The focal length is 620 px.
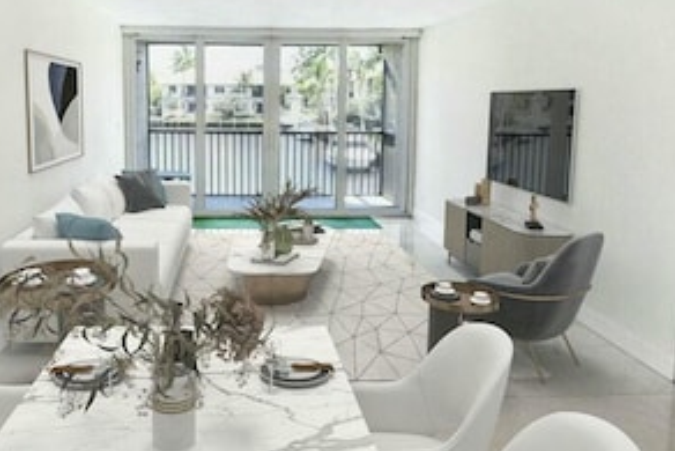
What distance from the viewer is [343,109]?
8043mm

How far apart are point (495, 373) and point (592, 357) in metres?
2.50

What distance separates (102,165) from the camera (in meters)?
6.32

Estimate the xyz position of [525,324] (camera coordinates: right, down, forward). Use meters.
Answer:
(1.00, 0.52, 3.65)

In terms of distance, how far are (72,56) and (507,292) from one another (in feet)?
13.4

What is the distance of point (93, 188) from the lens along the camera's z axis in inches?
194

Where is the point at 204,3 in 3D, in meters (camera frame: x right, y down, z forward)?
(-1.30, -2.15, 5.70)

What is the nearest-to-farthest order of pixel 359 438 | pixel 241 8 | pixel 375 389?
pixel 359 438
pixel 375 389
pixel 241 8

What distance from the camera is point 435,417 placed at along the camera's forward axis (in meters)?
2.17

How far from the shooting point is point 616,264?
4.25 metres

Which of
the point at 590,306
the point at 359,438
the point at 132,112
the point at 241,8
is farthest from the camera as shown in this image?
the point at 132,112

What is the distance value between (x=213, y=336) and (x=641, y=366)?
10.7 ft

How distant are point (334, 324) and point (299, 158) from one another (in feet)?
13.7

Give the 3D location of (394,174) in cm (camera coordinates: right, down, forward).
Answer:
(70, -72, 846)

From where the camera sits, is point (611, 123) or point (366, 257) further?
point (366, 257)

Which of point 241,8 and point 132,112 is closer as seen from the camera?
point 241,8

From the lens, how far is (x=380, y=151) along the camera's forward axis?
27.9 ft

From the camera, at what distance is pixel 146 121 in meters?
7.77

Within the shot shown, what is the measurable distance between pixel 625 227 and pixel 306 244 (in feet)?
7.70

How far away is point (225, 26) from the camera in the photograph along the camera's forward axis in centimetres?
734

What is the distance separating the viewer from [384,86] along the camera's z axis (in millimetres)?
8223

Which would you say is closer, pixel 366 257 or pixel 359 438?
pixel 359 438

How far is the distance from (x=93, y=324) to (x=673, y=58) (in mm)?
3418
